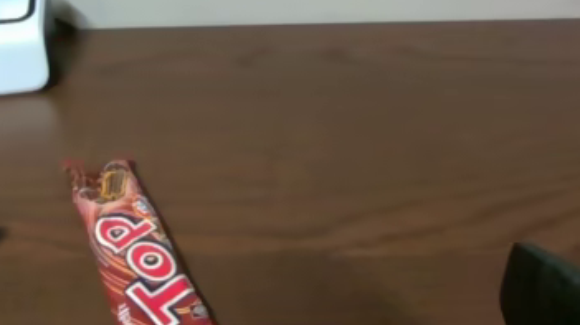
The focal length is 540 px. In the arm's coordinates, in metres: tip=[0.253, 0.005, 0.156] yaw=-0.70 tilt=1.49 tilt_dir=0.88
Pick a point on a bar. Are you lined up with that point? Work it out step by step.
Bar: pixel (142, 269)
Going straight down, the gripper lands: below the picture
Gap right in the picture ≈ -0.053 m
Gap up in the picture ≈ 0.142 m
Picture right, in the arm's axes = (cos(yaw), sin(yaw)) = (cos(-0.70), sin(-0.70)) = (0.765, -0.644)
Picture up, in the arm's axes = (-sin(yaw), cos(yaw)) = (0.644, 0.765)
Move = gap right × picture right + gap up × picture up = -0.053 × (0.765, -0.644) + 0.142 × (0.644, 0.765) = (0.051, 0.143) m
New position = tip + move = (0.253, 0.005) + (0.051, 0.143) = (0.304, 0.148) m
Distance to move = √(0.051² + 0.143²) = 0.152 m
Lined up (within 0.02 m)? 0.152 ≥ 0.02, so no
